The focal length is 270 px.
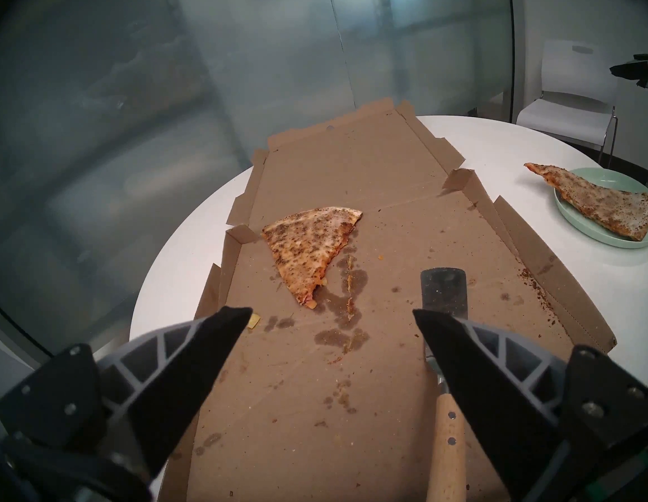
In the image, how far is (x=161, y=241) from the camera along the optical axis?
2.719 ft

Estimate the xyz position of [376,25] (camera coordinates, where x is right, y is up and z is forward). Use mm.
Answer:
(187, 815, 865)

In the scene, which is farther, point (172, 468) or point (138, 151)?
point (138, 151)

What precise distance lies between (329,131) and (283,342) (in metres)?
0.667

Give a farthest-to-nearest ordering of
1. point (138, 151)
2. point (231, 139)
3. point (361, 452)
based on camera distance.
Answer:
point (231, 139) → point (138, 151) → point (361, 452)

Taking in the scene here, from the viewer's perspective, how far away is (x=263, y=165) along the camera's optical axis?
0.762 m

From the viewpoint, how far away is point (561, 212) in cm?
34.2

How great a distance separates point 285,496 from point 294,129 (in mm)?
853

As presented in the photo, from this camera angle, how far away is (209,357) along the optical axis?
86 millimetres

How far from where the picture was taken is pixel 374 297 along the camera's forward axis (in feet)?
1.130

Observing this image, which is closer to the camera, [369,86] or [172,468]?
[172,468]

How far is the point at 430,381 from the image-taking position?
25.5cm

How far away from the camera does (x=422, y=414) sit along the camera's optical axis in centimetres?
23.6

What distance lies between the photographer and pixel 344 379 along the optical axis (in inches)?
11.06

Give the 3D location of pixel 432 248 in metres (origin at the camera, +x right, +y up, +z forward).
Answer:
(0.152, 0.002, 0.374)

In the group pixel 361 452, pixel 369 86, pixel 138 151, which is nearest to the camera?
pixel 361 452

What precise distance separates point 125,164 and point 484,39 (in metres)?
1.735

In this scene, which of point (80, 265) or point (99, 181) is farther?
point (80, 265)

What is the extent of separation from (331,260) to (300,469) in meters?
0.262

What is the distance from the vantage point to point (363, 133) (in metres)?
0.719

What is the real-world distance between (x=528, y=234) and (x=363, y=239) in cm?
22.5

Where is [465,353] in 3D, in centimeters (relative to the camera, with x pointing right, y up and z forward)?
(4.3, -3.2, 8.0)

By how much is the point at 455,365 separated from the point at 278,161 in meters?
0.747
